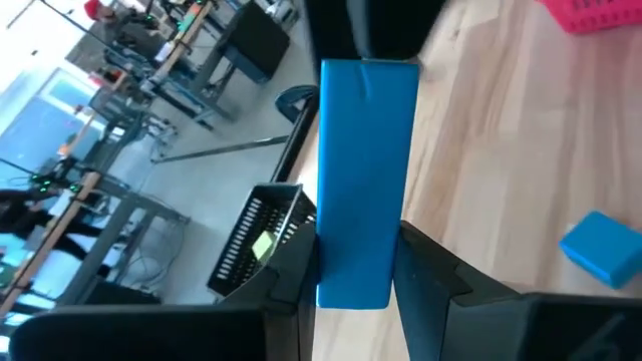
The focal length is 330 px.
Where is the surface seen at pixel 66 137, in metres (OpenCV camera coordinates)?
(-3.025, -0.540, 3.789)

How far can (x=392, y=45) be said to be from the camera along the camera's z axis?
0.083m

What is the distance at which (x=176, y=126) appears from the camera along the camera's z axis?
4.692 m

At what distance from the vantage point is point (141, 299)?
2651 mm

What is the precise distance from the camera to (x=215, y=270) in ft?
1.410

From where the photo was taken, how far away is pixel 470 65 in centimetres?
37.2

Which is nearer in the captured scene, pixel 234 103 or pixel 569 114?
pixel 569 114

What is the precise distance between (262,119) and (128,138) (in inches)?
82.46

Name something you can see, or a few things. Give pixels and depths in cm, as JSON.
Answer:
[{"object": "blue bar block", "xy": [366, 171], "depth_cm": 8.9}]

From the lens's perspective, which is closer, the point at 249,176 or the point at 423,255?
the point at 423,255

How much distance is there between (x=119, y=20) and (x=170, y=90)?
78.9 centimetres

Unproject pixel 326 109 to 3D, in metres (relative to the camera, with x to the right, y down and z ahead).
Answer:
(0.001, -0.019, 0.085)

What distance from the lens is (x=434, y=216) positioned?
0.306 metres

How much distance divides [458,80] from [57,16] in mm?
4847

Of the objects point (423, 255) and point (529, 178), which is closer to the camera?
point (423, 255)

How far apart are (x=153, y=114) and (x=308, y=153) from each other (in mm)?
4434

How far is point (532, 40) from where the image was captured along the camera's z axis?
331mm

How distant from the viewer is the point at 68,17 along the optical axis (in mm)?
3454
